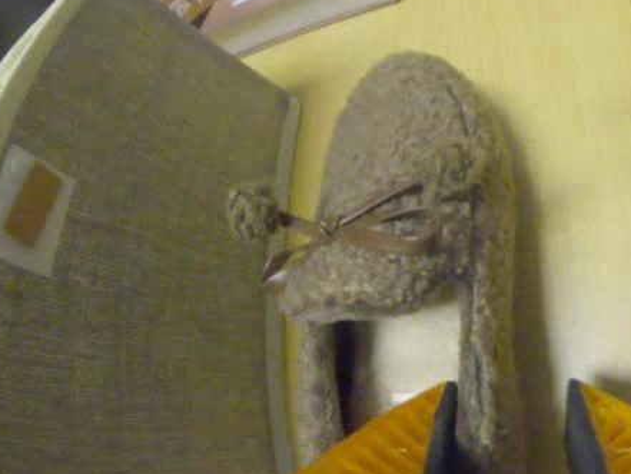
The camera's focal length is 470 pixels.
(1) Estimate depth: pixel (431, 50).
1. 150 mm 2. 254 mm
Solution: 2
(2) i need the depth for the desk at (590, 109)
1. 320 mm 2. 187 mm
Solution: 2
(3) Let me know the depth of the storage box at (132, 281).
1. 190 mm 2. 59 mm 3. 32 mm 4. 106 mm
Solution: 1
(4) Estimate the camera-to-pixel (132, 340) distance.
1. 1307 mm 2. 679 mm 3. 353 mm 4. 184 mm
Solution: 4
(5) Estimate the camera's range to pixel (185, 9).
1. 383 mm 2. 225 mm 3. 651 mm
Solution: 1
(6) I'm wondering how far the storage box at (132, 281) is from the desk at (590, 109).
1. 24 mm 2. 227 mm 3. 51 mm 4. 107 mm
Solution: 2
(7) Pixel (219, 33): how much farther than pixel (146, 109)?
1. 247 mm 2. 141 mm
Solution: 2
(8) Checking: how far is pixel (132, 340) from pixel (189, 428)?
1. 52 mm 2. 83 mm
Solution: 1
